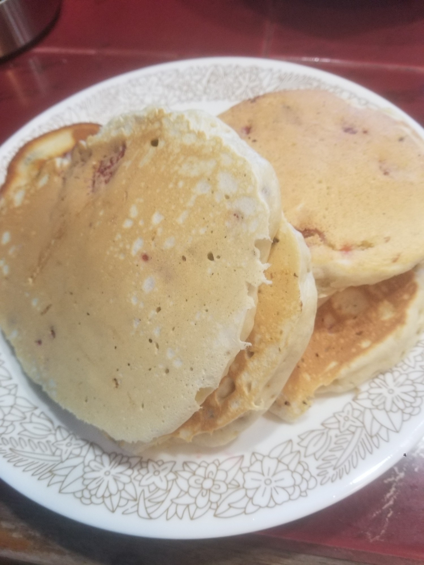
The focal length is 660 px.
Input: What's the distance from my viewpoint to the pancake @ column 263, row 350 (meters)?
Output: Around 0.320 meters.
